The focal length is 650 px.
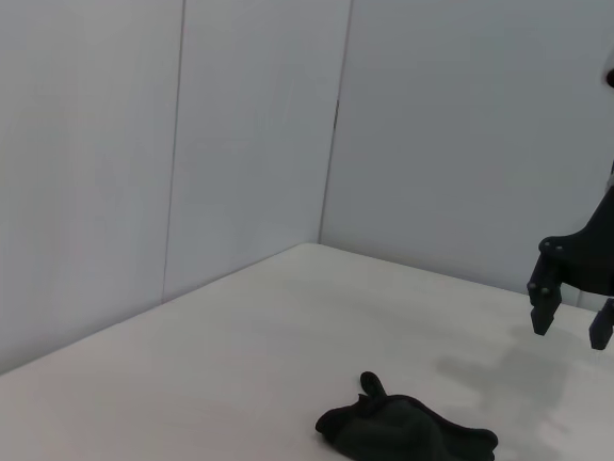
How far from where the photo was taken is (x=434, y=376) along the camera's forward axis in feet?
2.057

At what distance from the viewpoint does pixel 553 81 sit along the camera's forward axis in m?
0.874

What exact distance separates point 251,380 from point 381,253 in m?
0.489

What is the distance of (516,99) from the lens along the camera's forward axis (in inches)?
35.31

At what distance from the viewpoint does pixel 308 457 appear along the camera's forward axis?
1.540ft

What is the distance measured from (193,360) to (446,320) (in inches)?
12.88

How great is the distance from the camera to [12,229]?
509 millimetres

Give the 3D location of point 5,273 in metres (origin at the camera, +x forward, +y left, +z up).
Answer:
(0.513, 0.238, -0.034)

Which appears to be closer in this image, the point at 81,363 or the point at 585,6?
the point at 81,363

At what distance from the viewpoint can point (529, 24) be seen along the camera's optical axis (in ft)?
2.871

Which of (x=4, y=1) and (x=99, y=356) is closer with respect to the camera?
(x=4, y=1)

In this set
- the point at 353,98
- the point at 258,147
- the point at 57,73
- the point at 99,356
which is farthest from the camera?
the point at 353,98

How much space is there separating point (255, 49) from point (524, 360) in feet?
1.502

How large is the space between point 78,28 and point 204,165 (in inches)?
9.02

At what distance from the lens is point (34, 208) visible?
524mm

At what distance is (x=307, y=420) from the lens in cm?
51.6

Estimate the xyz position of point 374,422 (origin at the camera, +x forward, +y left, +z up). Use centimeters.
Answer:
(50.3, -5.2, -14.8)

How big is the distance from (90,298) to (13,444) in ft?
0.619

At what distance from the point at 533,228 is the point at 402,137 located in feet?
0.746

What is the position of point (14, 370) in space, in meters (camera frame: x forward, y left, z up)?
(0.529, 0.239, -0.115)

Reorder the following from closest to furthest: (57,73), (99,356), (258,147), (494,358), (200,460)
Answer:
(200,460) → (57,73) → (99,356) → (494,358) → (258,147)

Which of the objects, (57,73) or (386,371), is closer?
(57,73)

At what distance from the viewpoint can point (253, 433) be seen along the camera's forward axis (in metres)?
0.489
